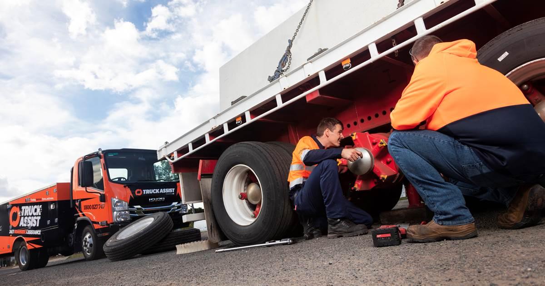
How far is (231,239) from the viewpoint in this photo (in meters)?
3.75

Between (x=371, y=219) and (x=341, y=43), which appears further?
(x=371, y=219)

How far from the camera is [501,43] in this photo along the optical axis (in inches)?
84.1

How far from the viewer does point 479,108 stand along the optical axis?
183 cm

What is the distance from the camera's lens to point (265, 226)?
3.37m

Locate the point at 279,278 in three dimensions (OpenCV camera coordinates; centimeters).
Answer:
(4, 69, 185)

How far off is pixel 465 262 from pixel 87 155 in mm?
7435

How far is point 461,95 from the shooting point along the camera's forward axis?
73.4 inches

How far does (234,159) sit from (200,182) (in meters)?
0.77

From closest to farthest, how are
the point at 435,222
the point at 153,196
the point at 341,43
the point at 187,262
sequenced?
the point at 435,222 → the point at 341,43 → the point at 187,262 → the point at 153,196

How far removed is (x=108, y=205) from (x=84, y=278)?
342 centimetres

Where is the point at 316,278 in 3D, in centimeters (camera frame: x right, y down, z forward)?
(20, 63, 170)

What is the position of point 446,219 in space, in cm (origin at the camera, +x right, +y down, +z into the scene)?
(96, 42, 201)

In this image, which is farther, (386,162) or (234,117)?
(234,117)

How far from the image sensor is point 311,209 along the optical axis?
318 cm

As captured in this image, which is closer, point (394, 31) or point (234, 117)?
point (394, 31)

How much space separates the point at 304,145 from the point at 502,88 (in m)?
1.74

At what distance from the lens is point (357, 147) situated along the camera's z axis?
2852 mm

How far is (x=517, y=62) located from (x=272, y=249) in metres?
2.18

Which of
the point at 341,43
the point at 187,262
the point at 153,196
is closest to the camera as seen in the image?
the point at 341,43

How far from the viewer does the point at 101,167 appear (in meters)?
7.08

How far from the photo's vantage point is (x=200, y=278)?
2264mm

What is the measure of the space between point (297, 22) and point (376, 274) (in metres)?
2.97
